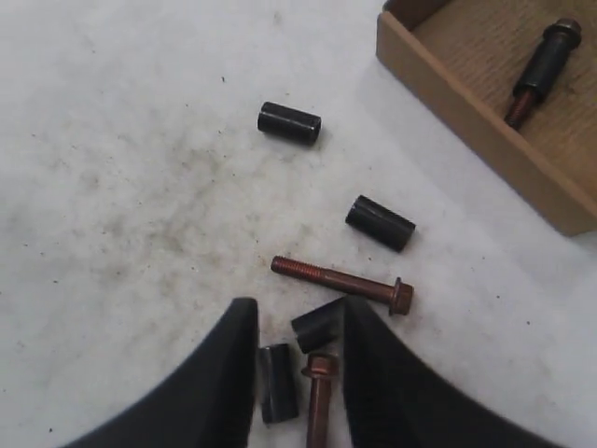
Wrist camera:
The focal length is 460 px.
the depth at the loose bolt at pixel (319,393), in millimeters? 218
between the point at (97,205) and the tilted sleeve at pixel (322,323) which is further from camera point at (97,205)
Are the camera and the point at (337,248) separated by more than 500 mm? No
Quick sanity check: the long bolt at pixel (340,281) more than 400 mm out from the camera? No
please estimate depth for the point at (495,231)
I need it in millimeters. 245
